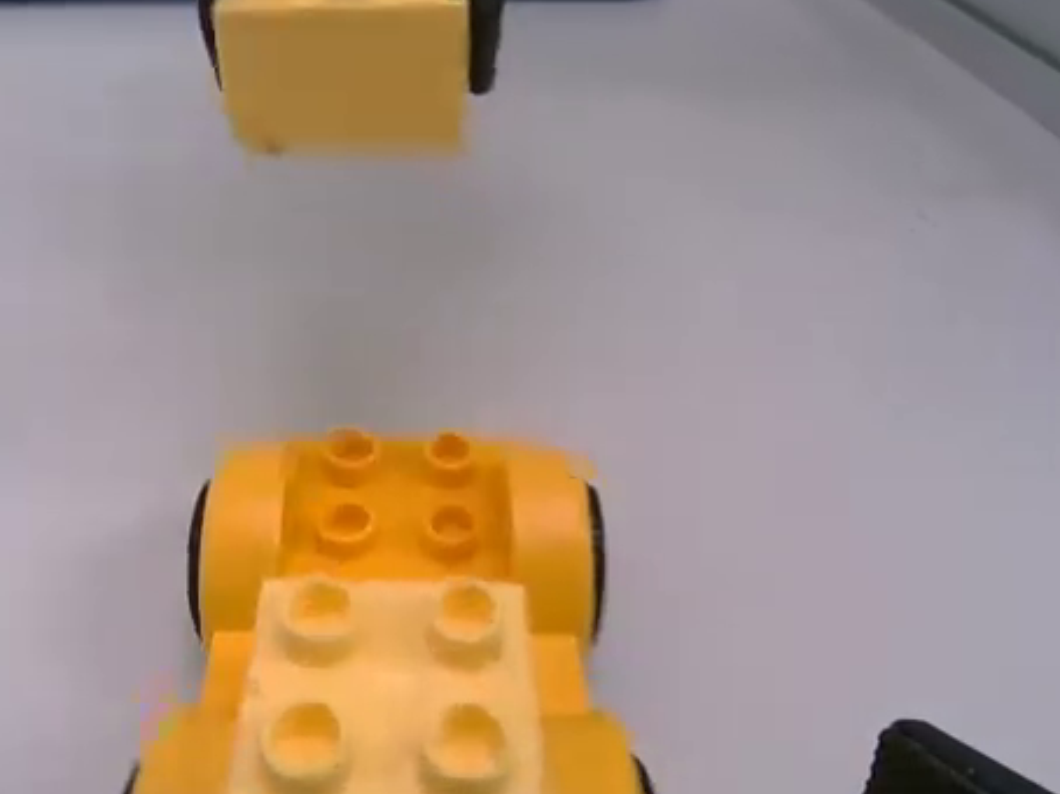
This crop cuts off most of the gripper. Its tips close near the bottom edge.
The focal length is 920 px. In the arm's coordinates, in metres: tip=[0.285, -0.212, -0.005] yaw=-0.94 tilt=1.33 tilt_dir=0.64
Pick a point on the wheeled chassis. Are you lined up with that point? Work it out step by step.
Wheeled chassis: at (559, 547)
Where the gripper would land, going straight down: (426, 781)
Offset right in the picture ~ 0.019 m
Offset up in the picture ~ 0.039 m
Picture right, in the arm's axes = (cos(yaw), sin(yaw)) = (cos(-0.94), sin(-0.94)) = (0.590, -0.808)
Picture up, in the arm's axes = (-sin(yaw), cos(yaw)) = (0.808, 0.590)
Move = offset right * picture right + offset up * picture up = 0.019 * (0.590, -0.808) + 0.039 * (0.808, 0.590) = (0.043, 0.008) m
Target = tip + move = (0.285, -0.212) + (0.043, 0.008) = (0.328, -0.204) m
Distance to move = sqrt(0.043**2 + 0.008**2) = 0.044 m
Lined up (within 0.02 m)? 0.044 >= 0.02, so no
